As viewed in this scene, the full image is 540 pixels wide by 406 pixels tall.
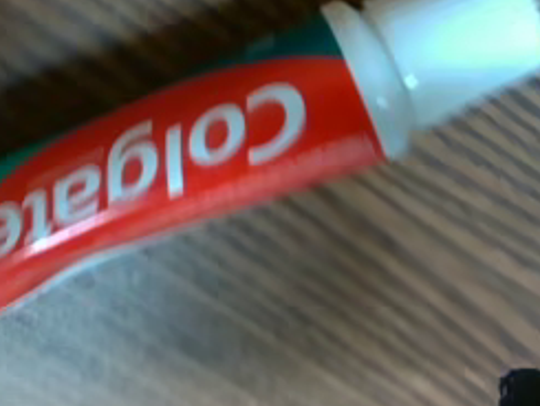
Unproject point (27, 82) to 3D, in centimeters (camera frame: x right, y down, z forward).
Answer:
(-3.6, -1.8, 10.3)

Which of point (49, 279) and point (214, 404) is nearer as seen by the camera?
point (49, 279)

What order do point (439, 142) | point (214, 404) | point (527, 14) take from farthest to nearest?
point (214, 404)
point (439, 142)
point (527, 14)

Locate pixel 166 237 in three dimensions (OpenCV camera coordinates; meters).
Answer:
(-0.017, 0.006, 0.119)

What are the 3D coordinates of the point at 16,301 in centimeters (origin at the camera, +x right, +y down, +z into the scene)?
(-3.6, 1.4, 9.9)

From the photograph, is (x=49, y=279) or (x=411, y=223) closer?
(x=49, y=279)

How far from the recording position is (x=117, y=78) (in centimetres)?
10.3

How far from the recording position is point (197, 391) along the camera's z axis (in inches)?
5.42

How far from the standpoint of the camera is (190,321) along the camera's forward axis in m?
0.129

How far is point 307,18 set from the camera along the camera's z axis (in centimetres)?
9.2

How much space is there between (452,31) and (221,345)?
7.1 cm

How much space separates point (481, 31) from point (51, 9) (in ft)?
0.186

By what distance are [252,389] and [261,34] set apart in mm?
69

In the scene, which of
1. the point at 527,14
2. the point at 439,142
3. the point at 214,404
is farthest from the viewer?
the point at 214,404

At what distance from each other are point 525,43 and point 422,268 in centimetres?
4.8

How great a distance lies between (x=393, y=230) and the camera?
0.400 ft

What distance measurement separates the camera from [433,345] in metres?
0.136

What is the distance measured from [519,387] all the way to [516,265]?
33mm

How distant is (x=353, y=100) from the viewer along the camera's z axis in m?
0.086

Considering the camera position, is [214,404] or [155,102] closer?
[155,102]

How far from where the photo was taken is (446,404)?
0.470 feet

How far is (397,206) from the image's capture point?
0.392 feet
